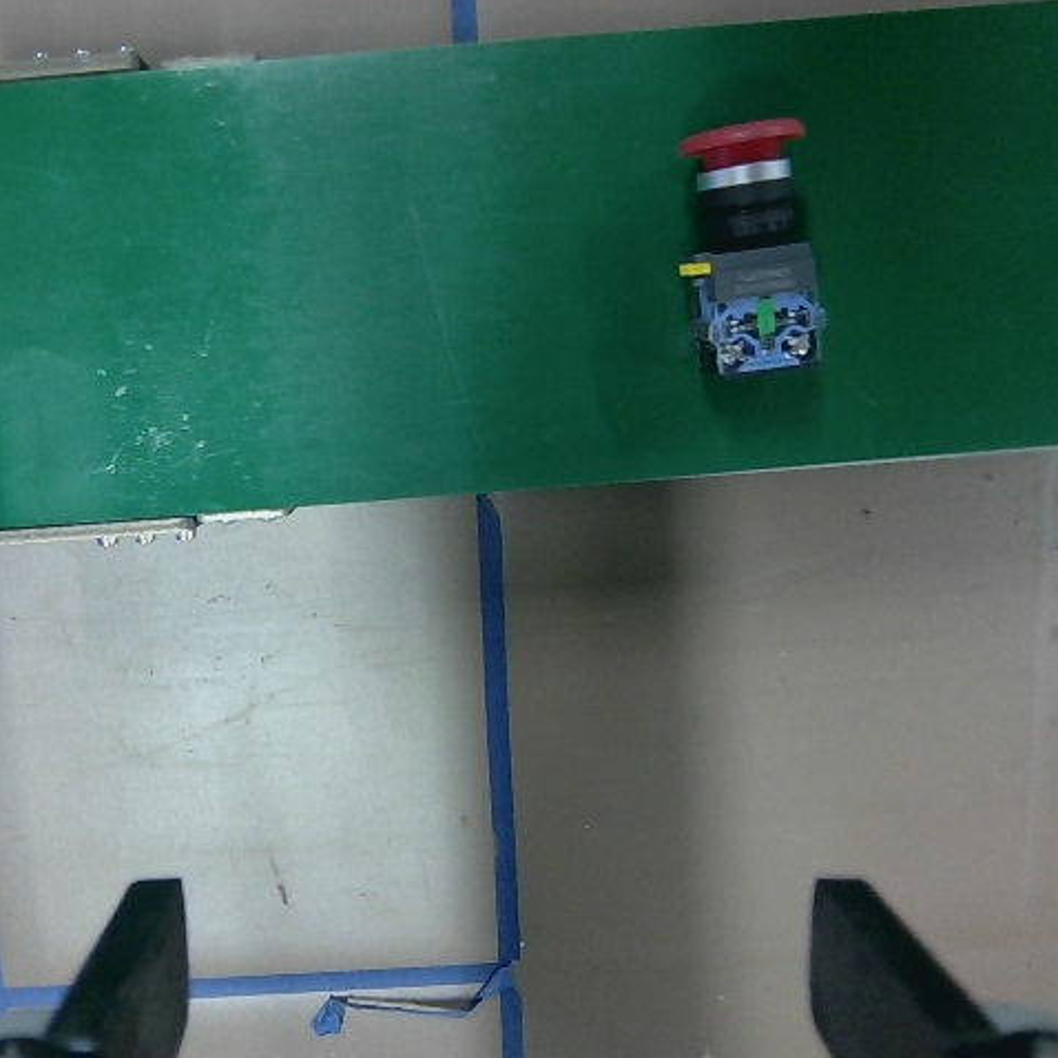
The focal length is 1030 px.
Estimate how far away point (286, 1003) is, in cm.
47.5
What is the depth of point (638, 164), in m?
0.35
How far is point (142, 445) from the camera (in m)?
0.36
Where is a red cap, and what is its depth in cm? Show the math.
Position in the image: (755, 140)
Edge pixels: (685, 154), (805, 132)
Span in pixels = √((805 − 685)² + (154 − 132)²) = 122 px
Physical span ≈ 4.0 cm
Distance from the camera = focal length × physical span / span in pixels = 1030 × 4.0 / 122 = 33.8 cm
